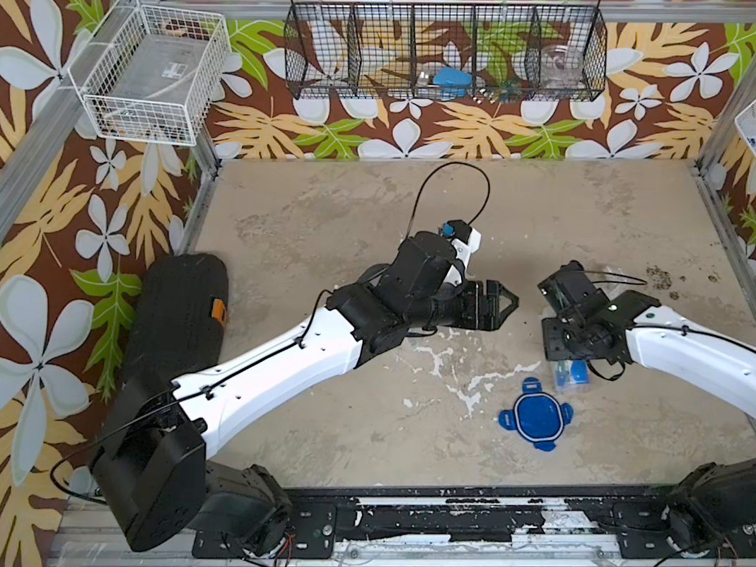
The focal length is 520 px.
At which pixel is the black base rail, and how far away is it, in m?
(629, 523), 0.761 m
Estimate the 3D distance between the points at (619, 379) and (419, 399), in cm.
34.6
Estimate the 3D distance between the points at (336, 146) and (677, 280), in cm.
80.5
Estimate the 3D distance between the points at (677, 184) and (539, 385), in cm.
62.1
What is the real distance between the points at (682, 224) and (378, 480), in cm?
81.5
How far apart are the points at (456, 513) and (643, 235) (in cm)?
66.3
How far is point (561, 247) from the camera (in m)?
1.083
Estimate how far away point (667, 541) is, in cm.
74.0
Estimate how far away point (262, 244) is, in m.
1.091
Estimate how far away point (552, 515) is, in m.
0.775
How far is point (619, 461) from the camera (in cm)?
82.5
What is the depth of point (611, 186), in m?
1.193
